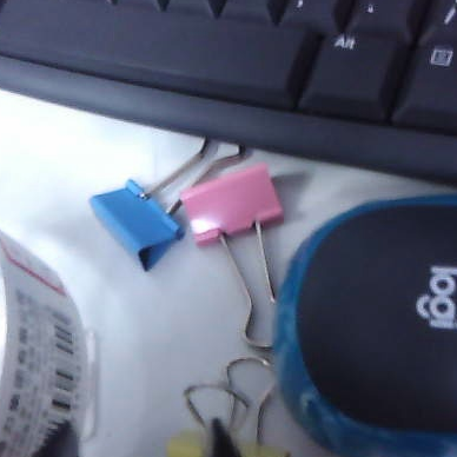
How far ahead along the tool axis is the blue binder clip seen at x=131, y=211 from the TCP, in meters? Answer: Roughly 0.071 meters
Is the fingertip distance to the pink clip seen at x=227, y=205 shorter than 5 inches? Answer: Yep
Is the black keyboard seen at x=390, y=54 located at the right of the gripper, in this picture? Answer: Yep
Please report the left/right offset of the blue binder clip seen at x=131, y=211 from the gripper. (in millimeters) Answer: Left by 11 millimeters
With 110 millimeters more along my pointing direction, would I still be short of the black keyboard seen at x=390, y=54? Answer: Nope
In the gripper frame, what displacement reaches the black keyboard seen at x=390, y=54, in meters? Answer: Right by 0.056 meters / up by 0.046 meters / forward by 0.077 meters
